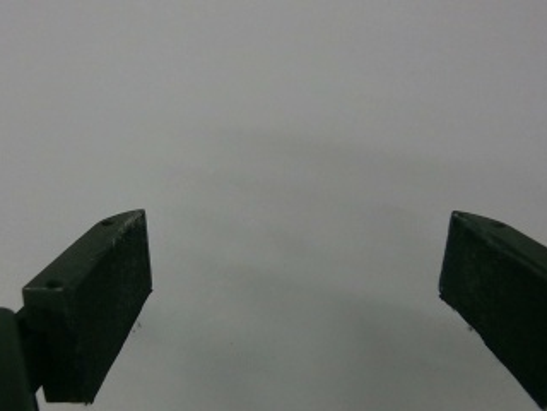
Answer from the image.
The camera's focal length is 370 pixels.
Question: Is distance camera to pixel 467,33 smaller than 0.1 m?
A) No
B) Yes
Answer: A

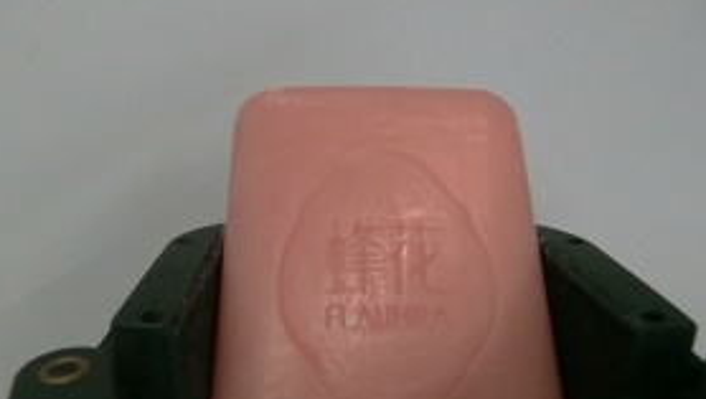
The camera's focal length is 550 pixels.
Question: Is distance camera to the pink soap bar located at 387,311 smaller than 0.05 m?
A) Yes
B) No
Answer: B

